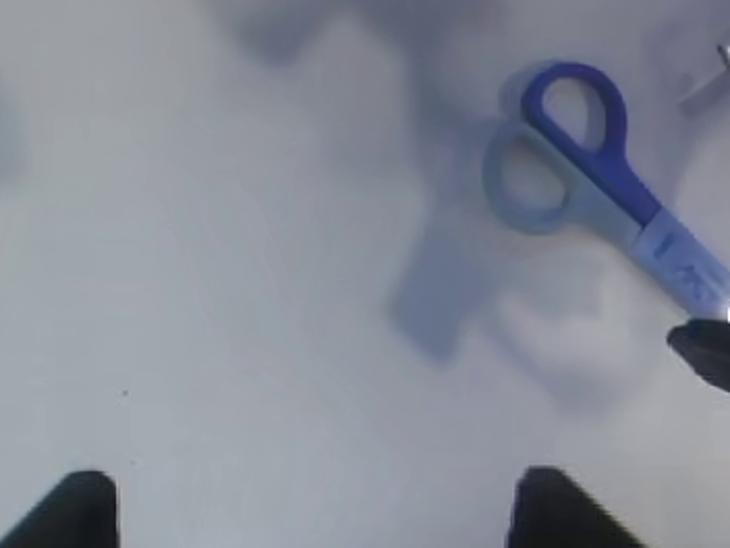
**Question:** Determine the distance from the spot at x=656, y=165 to the spot at x=685, y=405. Use metres. Digits only.
**Answer:** 0.071

**Question:** Say which is nearer to the lens: the spot at x=129, y=40 or the spot at x=685, y=405.
**Answer:** spot at x=129, y=40

**Question:** What depth does the camera see the spot at x=245, y=530 at? Use metres. Digits only.
**Answer:** 0.261

**Question:** Distance of the spot at x=523, y=397 relative to the spot at x=206, y=382? Use metres. Digits only.
**Answer:** 0.090

**Question:** Say the depth of the spot at x=656, y=165. Use metres. Digits only.
**Answer:** 0.291

**Question:** How far away does the spot at x=206, y=382 sit from the point where this was shot? Use metres. Digits only.
**Answer:** 0.253

**Question:** Please tell me the depth of the spot at x=648, y=123 as seen from the camera. Use metres. Digits only.
**Answer:** 0.288

**Question:** What's the distance from my viewpoint to the spot at x=523, y=397? Use metres. Digits only.
**Answer:** 0.285

